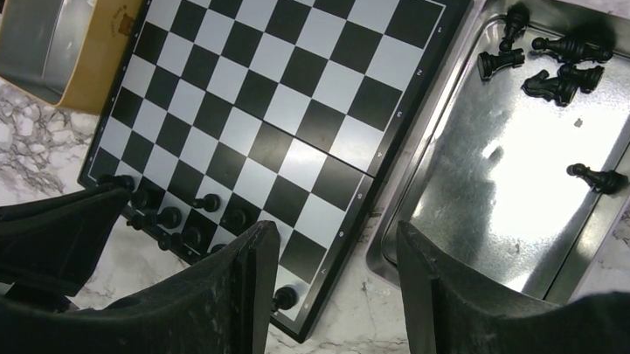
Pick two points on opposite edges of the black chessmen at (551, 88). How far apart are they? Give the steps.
True size ≈ 3.0 cm
Edges: (527, 78), (573, 97)
Apparent size = √((573 - 527)² + (97 - 78)²) = 50 px
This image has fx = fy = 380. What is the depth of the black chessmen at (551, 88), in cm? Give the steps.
Distance = focal length × true size / apparent size = 380 × 3.0 / 50 = 22.8 cm
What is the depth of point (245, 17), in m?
0.310
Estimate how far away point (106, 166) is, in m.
0.361
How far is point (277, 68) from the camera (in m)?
0.300
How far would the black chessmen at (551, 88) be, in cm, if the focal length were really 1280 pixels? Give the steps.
Distance = focal length × true size / apparent size = 1280 × 3.0 / 50 = 76.8 cm
